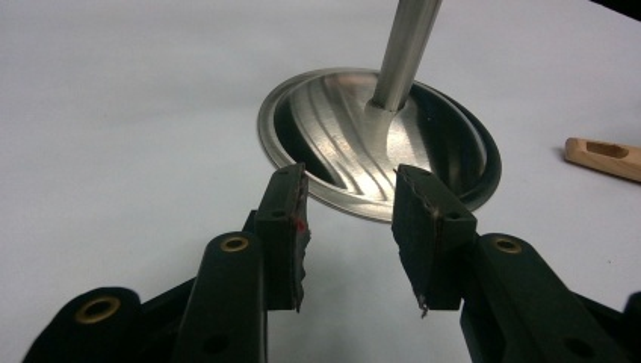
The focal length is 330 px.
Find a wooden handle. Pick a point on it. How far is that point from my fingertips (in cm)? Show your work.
Where the fingertips would meet: at (350, 200), depth ≈ 11.2 cm
Wooden handle: at (611, 158), depth ≈ 19.4 cm
Ahead = object depth - fingertip depth = 19.4 - 11.2 = 8.2 cm
Right of the fingertips ≈ 16.4 cm
Down from the fingertips ≈ -2.0 cm
Total distance = sqrt(ahead^2 + right^2 + down^2) = sqrt(8.2^2 + 16.4^2 + (-2.0)^2) = 18.4 cm
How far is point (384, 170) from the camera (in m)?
0.170
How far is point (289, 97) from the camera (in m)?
0.206
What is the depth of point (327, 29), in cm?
30.3
